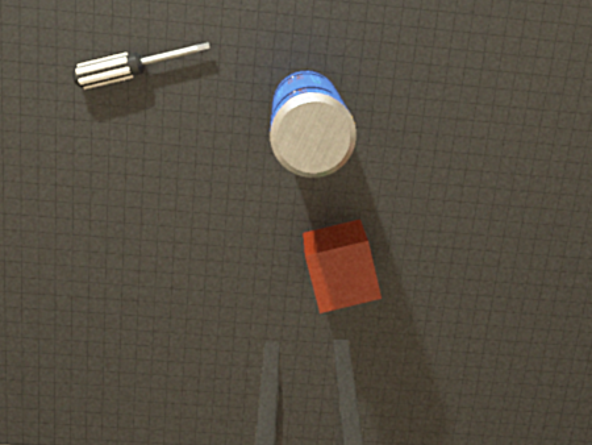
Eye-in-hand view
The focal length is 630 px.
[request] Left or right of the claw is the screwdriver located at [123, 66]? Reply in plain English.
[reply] In this image, the screwdriver located at [123, 66] sits on the gripper's left.
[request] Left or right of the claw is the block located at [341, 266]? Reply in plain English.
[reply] In this image, the block located at [341, 266] sits on the gripper's right.
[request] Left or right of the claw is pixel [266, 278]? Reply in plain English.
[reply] In this image, pixel [266, 278] sits on the gripper's left.
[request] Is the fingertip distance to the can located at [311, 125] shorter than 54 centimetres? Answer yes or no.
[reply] yes
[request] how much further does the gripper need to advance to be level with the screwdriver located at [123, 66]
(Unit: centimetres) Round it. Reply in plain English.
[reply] The approach-axis offset between the TCP and the screwdriver located at [123, 66] is 37 centimetres.
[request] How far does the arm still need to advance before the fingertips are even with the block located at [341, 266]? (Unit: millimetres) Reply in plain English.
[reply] The fingertips would draw level with the block located at [341, 266] after a forward move of 343 millimetres.
